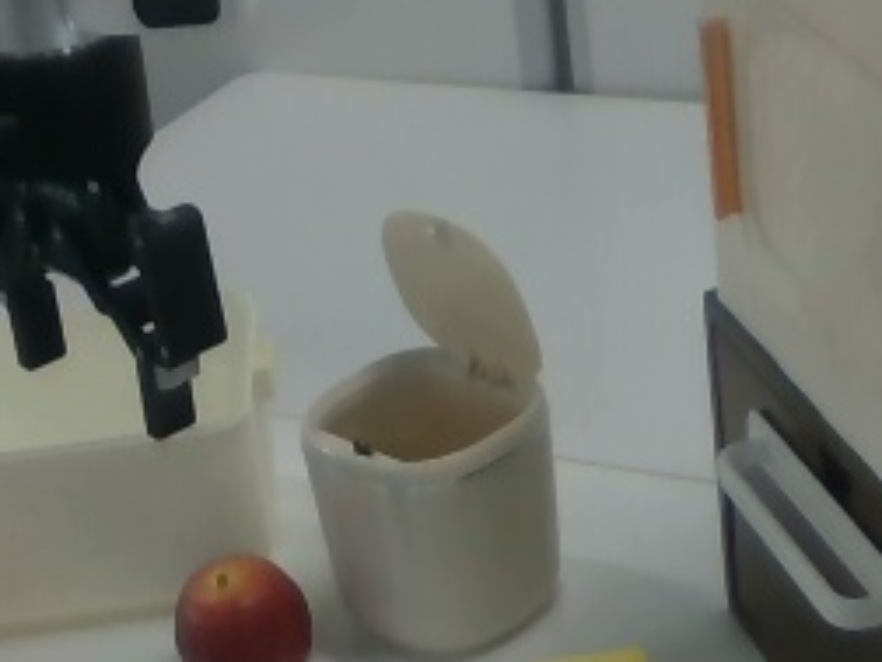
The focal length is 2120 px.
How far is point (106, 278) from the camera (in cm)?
85.8
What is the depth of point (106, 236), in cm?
83.6
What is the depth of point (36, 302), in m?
0.925
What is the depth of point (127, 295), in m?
0.851
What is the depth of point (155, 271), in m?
0.819
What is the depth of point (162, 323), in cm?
83.2
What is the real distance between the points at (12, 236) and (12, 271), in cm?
2.3
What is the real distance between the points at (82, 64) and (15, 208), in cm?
8.1
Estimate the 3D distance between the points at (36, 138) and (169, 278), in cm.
7.2
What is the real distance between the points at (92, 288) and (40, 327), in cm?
9.1
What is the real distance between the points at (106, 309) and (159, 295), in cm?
3.5
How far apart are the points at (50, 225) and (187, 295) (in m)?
0.065
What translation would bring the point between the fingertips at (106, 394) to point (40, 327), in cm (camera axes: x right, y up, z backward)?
-3.2, 3.0, -1.6
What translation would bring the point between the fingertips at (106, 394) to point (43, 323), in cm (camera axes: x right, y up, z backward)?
-3.1, 3.2, -1.6
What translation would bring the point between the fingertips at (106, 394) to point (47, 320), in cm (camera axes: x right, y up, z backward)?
-2.9, 3.4, -1.7
